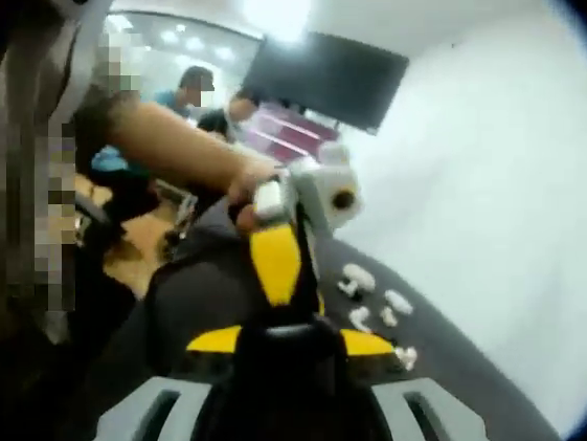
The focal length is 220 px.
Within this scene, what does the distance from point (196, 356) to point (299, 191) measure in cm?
17.3

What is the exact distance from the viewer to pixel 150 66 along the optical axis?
1988mm

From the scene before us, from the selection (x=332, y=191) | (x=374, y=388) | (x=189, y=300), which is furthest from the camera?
(x=332, y=191)

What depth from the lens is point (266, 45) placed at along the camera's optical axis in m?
0.794

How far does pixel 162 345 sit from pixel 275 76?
0.974m

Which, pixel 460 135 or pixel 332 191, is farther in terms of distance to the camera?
pixel 460 135

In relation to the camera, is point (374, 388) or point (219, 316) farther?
point (219, 316)

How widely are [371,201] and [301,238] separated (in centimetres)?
111.0

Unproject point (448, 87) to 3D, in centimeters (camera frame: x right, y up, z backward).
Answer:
(88.0, 77.1, -86.5)

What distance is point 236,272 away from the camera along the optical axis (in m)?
0.200

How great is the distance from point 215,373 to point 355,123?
0.771 metres

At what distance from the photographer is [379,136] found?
56.45 inches

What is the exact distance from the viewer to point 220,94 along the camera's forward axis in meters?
2.378

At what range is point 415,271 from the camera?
2.386 ft

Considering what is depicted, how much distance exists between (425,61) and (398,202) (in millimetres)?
1264

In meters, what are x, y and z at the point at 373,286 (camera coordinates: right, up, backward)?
(0.134, -0.110, -0.344)

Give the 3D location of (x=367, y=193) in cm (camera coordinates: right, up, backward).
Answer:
(45.4, 16.9, -130.1)

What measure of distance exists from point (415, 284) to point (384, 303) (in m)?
0.469

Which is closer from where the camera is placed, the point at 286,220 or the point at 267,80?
the point at 286,220

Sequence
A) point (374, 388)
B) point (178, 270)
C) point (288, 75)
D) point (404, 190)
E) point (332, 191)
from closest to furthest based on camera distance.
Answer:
point (374, 388), point (178, 270), point (332, 191), point (288, 75), point (404, 190)

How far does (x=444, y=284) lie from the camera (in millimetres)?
587

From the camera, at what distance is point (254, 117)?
2.822 feet

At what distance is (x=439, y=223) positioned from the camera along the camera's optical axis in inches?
27.92
